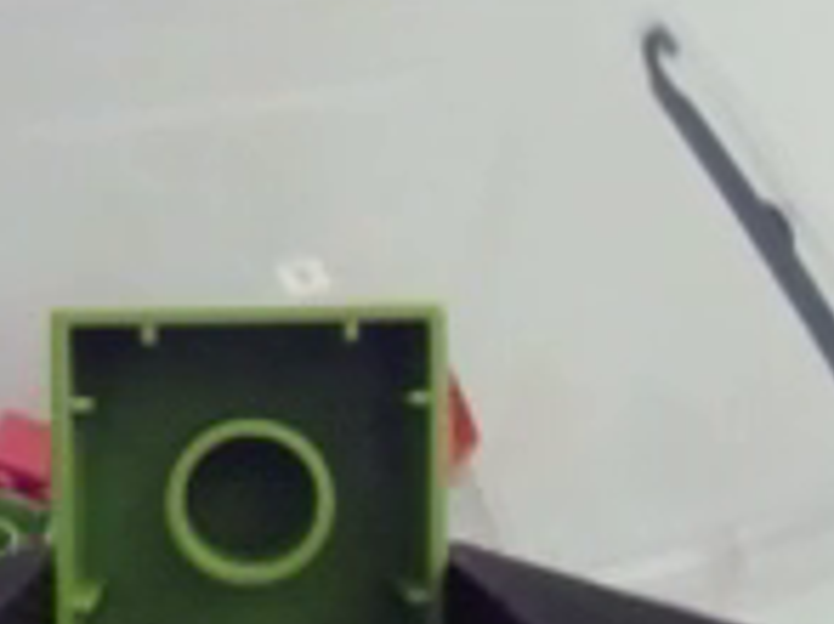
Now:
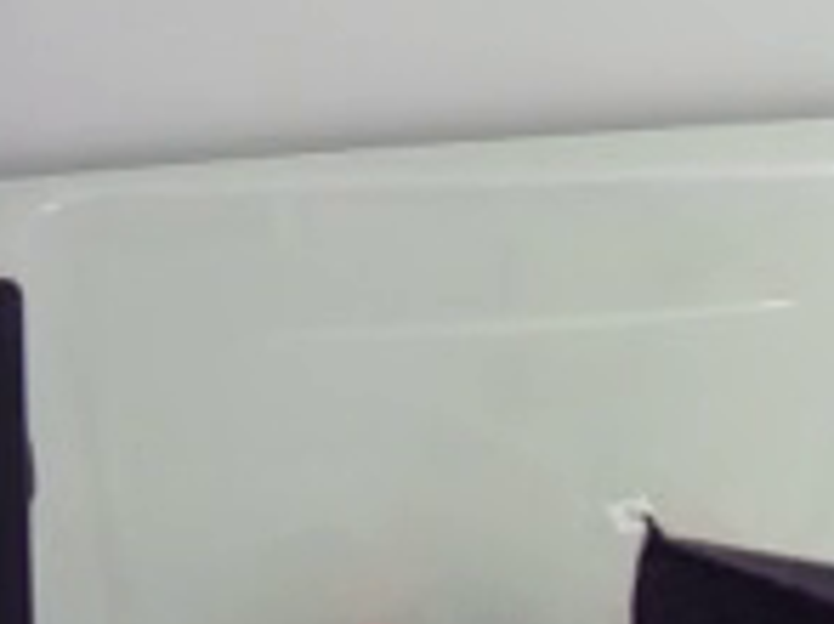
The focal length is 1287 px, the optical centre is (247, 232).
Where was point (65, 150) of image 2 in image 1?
out of view
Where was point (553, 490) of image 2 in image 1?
[176, 273]
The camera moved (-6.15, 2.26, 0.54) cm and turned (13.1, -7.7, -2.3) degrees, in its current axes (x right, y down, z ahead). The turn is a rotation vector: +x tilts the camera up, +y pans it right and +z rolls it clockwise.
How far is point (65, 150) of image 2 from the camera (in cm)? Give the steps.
In image 1: out of view, so can't triangulate
Depth by eye ≈ 63.8 cm
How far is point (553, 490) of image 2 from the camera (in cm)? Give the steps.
In image 1: (176, 273)
Lens distortion: too large to triangulate
Depth by eye ≈ 35.9 cm
